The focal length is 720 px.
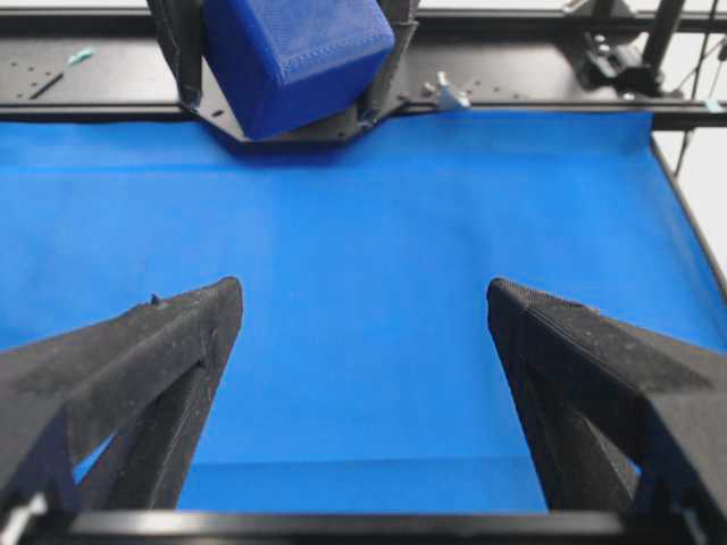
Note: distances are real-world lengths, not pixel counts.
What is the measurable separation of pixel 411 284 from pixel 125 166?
10.26 inches

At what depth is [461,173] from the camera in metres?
0.610

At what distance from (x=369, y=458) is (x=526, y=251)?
213 mm

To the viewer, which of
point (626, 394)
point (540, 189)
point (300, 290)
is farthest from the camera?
point (540, 189)

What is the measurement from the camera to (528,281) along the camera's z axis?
532 mm

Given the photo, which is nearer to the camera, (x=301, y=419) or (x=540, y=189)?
(x=301, y=419)

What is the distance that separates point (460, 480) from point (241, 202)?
0.913 ft

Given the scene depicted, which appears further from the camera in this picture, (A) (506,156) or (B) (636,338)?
(A) (506,156)

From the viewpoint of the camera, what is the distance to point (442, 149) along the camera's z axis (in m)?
0.623

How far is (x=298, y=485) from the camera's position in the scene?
0.418m

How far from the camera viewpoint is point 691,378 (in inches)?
3.75

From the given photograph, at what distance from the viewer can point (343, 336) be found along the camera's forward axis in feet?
1.613

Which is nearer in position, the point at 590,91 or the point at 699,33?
the point at 590,91

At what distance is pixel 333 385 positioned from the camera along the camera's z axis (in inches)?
18.31

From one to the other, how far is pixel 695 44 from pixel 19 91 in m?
0.689

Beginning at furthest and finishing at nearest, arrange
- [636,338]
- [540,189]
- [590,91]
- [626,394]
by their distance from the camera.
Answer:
1. [590,91]
2. [540,189]
3. [636,338]
4. [626,394]

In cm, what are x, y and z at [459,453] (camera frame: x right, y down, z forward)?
(6.5, 11.2, 43.5)

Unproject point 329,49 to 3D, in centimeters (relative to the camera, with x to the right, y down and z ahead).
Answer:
(-1.3, -13.6, 45.0)

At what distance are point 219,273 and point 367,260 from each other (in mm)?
109

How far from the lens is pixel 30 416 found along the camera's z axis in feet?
0.302

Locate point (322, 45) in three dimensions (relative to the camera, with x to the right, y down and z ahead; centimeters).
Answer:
(-1.8, -13.7, 44.7)

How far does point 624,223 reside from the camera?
1.889ft

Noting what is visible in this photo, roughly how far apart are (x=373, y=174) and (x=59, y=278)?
0.847 ft
